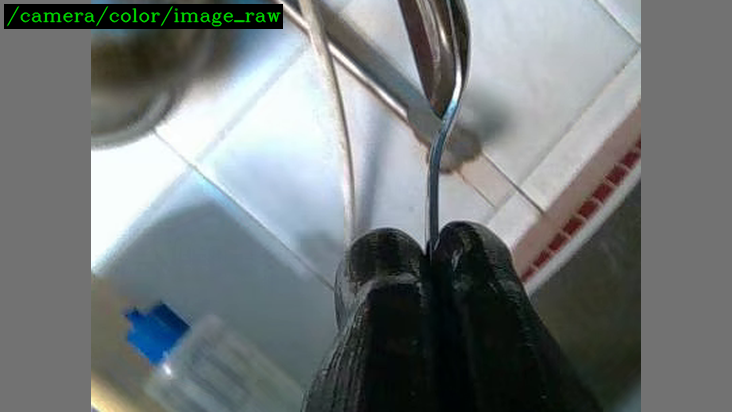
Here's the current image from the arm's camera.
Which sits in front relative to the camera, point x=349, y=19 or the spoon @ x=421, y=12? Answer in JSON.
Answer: {"value": "spoon @ x=421, y=12"}
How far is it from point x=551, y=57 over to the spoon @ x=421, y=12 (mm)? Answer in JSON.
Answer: {"value_mm": 449}
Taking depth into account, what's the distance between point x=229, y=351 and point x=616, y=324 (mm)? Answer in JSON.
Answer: {"value_mm": 306}
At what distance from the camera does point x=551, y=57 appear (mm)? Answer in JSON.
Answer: {"value_mm": 526}
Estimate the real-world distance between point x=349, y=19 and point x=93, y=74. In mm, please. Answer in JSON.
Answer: {"value_mm": 225}
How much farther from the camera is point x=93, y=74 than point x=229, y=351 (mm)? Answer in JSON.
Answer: {"value_mm": 65}
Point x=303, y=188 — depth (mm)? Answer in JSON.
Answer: {"value_mm": 505}
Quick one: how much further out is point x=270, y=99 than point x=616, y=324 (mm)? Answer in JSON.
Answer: {"value_mm": 75}
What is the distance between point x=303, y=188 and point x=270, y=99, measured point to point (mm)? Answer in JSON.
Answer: {"value_mm": 87}
